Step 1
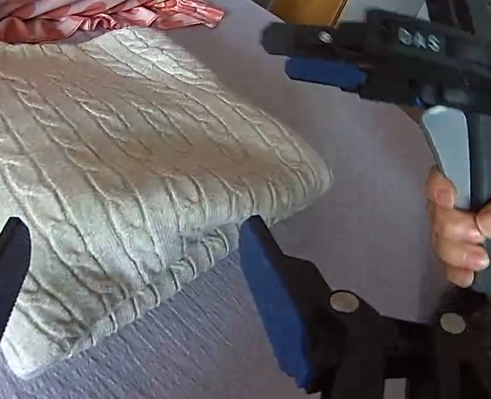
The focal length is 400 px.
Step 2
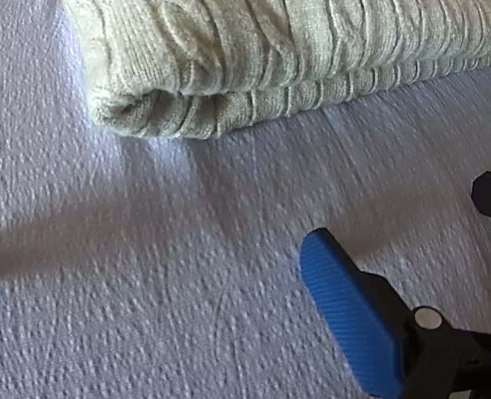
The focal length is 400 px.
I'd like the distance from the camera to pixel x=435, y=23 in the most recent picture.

Roughly 4.9 inches from the viewpoint.

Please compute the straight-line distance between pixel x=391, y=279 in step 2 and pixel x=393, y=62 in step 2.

Just about 3.0 inches.

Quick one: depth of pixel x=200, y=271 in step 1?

Maybe 8.7 inches.

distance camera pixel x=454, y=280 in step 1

Around 8.7 inches.

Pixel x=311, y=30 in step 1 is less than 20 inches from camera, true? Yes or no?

Yes.

